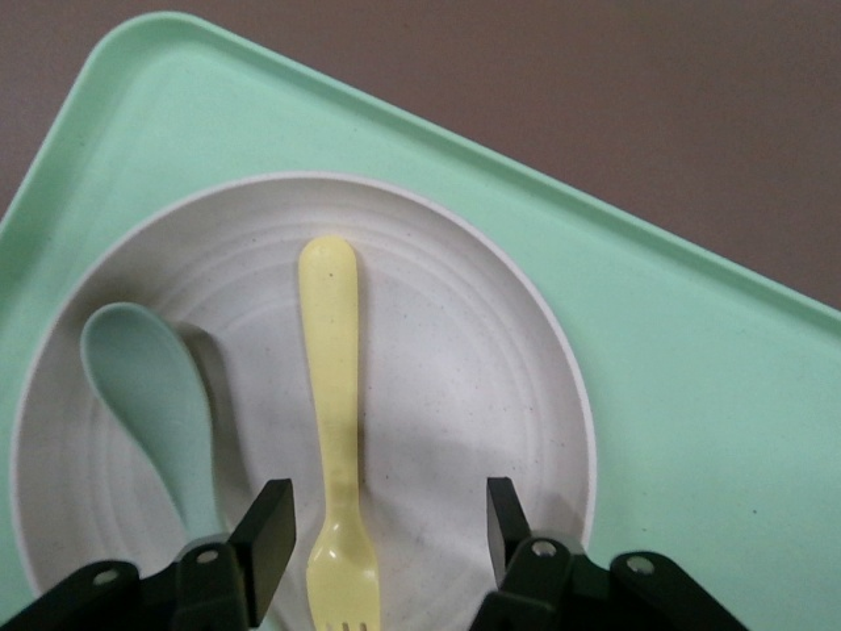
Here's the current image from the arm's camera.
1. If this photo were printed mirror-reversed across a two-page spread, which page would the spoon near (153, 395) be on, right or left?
Right.
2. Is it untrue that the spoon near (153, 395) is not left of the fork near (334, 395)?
Yes.
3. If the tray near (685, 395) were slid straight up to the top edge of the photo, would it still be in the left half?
No.
